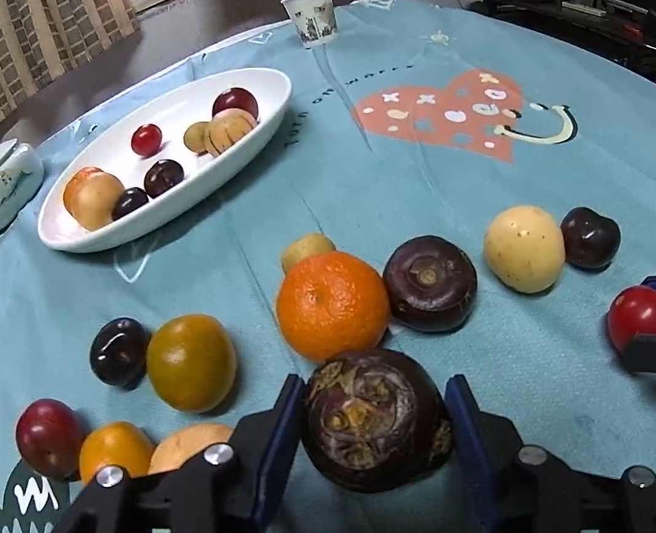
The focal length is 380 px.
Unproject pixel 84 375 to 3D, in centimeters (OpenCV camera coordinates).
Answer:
(-14.0, 5.8, 17.7)

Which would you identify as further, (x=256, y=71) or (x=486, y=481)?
(x=256, y=71)

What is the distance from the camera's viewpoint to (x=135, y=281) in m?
0.216

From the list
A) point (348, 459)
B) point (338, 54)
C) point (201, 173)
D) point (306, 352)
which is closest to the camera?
point (348, 459)

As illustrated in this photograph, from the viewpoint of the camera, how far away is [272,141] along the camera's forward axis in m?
0.292

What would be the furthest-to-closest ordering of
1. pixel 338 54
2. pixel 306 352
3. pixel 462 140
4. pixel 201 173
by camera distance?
pixel 338 54 → pixel 462 140 → pixel 201 173 → pixel 306 352

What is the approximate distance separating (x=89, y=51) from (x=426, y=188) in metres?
1.032

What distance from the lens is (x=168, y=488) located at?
7.1cm

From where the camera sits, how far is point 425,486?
0.362 feet

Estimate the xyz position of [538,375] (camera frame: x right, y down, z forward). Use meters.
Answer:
(0.081, 0.042, 0.127)

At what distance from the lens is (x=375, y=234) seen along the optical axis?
0.644 ft

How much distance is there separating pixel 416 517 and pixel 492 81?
1.097 feet

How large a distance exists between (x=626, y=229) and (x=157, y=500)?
0.234 metres

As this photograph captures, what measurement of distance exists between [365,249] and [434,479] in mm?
115

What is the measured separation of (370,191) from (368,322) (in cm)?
10.4

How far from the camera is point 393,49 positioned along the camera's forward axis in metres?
0.388

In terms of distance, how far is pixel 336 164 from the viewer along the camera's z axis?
0.245 metres

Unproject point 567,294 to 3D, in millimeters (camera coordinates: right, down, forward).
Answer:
(108, 12, 147)

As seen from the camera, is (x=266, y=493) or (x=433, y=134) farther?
(x=433, y=134)

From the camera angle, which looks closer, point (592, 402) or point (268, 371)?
point (592, 402)

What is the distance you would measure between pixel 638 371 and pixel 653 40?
40.10 inches

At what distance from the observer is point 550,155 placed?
0.704ft

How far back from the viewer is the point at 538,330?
0.140m
